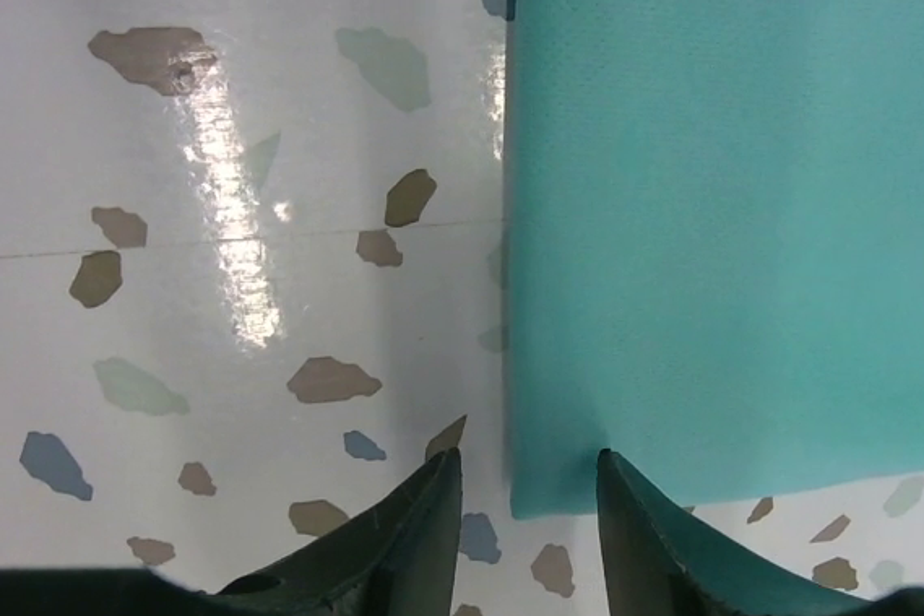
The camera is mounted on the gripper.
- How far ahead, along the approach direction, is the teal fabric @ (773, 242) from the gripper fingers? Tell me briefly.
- About 1.8 inches, forward only.
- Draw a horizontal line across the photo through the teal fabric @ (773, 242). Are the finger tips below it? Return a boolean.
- True.
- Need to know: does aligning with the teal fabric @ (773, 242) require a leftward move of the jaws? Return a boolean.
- false
